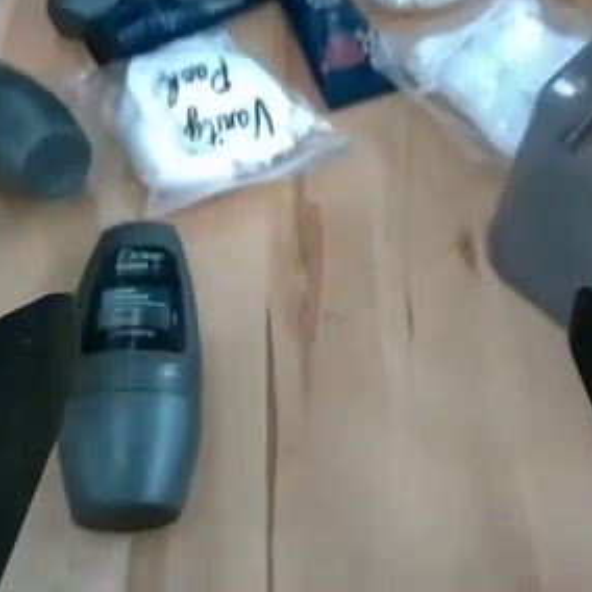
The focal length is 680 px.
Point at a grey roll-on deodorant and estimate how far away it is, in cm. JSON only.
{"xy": [128, 378], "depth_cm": 20.1}
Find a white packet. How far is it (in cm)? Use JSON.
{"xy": [199, 113], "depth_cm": 28.1}
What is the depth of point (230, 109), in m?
0.289
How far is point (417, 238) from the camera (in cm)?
28.9
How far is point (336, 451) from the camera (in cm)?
23.7
